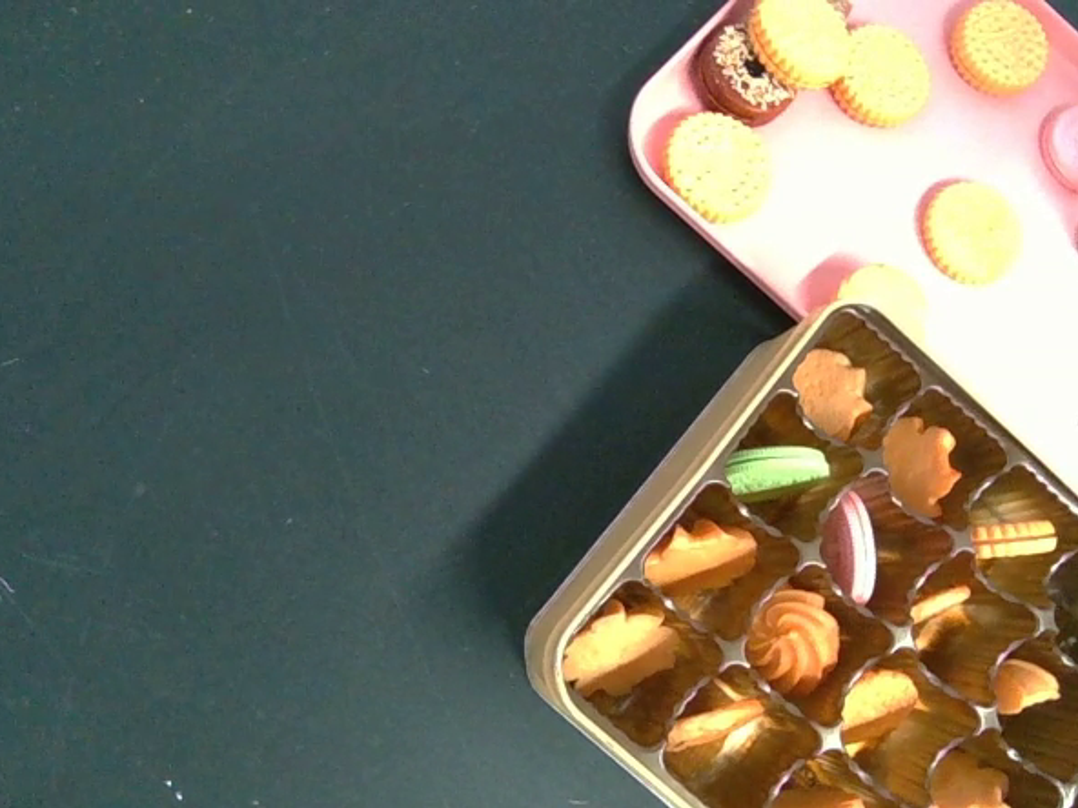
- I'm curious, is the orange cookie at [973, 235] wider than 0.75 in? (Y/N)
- Y
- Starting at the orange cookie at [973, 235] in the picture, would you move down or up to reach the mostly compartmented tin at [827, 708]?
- down
